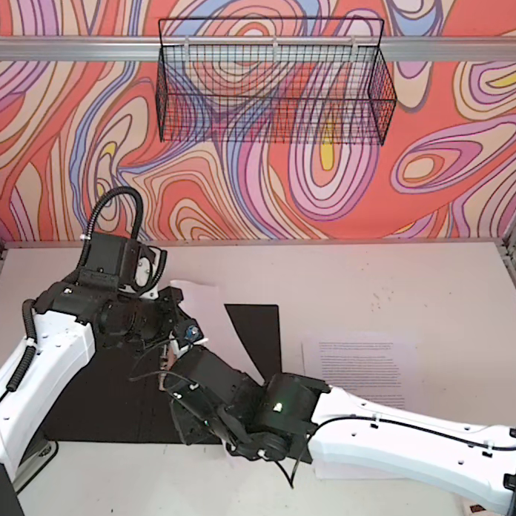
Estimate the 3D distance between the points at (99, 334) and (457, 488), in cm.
39.2
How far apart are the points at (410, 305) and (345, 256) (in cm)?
18.8
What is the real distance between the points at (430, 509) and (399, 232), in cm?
64.4
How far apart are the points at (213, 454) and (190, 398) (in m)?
0.381
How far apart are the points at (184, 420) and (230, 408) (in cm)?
13.6
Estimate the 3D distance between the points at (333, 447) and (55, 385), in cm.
27.8
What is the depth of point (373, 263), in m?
1.210
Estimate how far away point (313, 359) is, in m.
1.036
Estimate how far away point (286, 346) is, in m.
1.060
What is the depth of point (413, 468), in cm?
49.2
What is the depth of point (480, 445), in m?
0.468
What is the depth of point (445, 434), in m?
0.481
